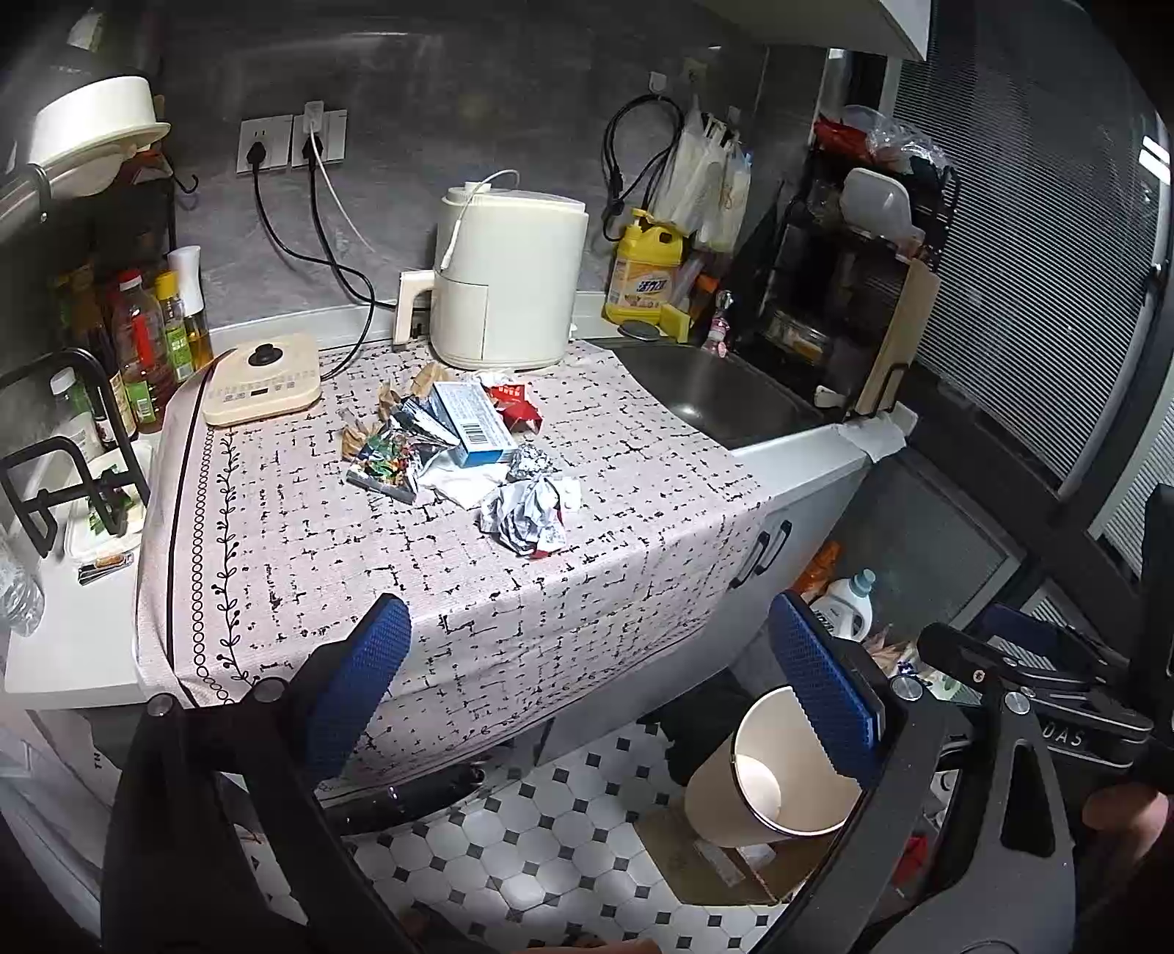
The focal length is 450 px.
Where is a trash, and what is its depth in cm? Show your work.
Location: (523, 514)
Edges: (514, 549), (541, 476)
Size in pixels = sqrt((541 - 514)**2 + (549 - 476)**2) = 78 px
Physical size ~ 7.0 cm
Depth = focal length * physical size / size in pixels = 450 * 7.0 / 78 = 40.4 cm
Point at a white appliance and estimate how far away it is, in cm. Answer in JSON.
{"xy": [503, 282], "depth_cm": 54.9}
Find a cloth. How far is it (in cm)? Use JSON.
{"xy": [263, 561], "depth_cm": 31.2}
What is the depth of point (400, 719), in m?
0.361
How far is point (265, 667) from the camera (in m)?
0.248
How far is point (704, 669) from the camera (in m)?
1.068
